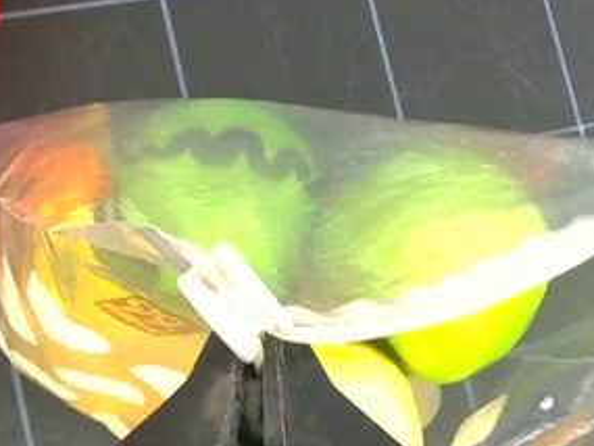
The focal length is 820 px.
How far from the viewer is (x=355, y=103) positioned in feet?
1.40

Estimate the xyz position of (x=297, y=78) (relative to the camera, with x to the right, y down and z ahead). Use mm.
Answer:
(0, -74, 420)

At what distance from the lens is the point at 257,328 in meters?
0.12

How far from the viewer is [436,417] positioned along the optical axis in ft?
0.94

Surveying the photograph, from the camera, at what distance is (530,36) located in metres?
0.46

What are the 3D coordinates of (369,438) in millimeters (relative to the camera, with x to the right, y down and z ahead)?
(8, 23, 88)

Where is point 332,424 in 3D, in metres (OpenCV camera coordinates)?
(0.004, 0.023, 0.093)

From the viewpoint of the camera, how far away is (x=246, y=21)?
1.369 feet

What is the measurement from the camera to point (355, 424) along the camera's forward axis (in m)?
0.09

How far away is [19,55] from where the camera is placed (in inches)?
15.18

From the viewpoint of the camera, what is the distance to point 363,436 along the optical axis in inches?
3.49

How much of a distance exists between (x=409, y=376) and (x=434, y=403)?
0.054 ft

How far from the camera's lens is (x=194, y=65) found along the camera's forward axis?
407 mm
